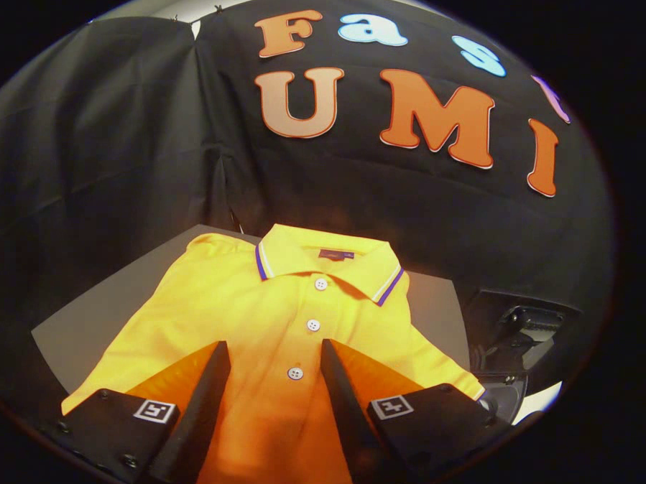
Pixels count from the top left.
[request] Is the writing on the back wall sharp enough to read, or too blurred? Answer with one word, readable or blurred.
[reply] Readable
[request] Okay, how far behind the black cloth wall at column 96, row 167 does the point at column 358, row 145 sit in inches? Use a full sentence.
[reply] The distance from the camera to the point at column 358, row 145 exceeds that to the black cloth wall at column 96, row 167 by 12.1 in.
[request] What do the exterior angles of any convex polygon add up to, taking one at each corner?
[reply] 360 degrees
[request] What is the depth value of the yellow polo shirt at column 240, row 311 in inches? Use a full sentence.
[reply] The distance between the camera and the yellow polo shirt at column 240, row 311 comes out to 7.0 in.
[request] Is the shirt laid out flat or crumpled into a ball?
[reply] The shirt is laid out fairly flat.
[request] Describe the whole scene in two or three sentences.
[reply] A yellow polo shirt with a striped collar lies on a flat grey surface, with two dark gripper jaws reaching in from the bottom of the view. Behind it hangs black fabric decorated with large colourful letters. The picture has a wide, curved fisheye look with dark corners.
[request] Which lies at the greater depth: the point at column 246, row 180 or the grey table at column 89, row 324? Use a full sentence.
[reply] Of the point at column 246, row 180 and the grey table at column 89, row 324, the more distant from the viewpoint is the point at column 246, row 180.
